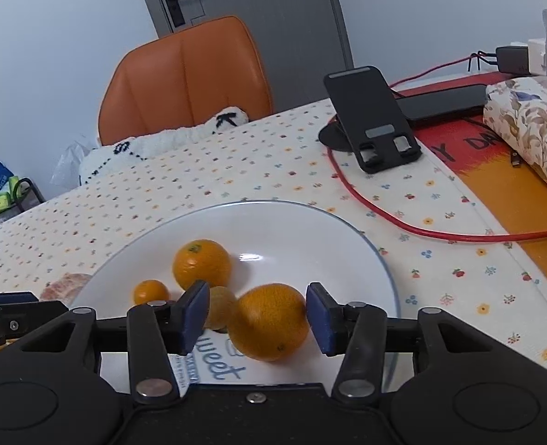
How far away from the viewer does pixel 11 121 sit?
1.410 m

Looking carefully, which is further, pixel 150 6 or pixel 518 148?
pixel 150 6

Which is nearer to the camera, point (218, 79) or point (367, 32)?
point (218, 79)

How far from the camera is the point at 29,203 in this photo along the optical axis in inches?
62.55

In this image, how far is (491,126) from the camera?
29.6 cm

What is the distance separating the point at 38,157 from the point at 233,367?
192.2 centimetres

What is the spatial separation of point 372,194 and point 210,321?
169 mm

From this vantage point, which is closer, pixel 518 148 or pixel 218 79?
pixel 518 148

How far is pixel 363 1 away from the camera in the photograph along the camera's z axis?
1.206 metres

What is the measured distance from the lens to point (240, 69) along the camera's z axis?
25.48 inches

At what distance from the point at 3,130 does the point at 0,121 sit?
5.4 cm

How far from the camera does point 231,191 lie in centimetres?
34.6

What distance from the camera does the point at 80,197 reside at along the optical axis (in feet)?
1.503

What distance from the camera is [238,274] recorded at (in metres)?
0.235

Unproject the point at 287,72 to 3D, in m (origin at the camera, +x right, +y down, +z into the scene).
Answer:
(0.076, -0.743, 1.611)

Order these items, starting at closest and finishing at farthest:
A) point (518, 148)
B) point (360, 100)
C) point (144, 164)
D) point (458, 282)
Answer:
point (458, 282)
point (518, 148)
point (360, 100)
point (144, 164)

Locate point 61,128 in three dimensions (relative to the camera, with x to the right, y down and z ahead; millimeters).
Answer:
(-1107, -482, 1517)

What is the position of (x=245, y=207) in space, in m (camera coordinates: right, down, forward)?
(-0.020, -0.011, 0.245)

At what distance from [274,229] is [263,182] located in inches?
4.73

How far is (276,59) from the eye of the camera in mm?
1564

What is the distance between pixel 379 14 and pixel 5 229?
1.385 metres

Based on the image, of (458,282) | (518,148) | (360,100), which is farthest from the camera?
(360,100)

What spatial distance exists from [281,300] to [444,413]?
100 mm
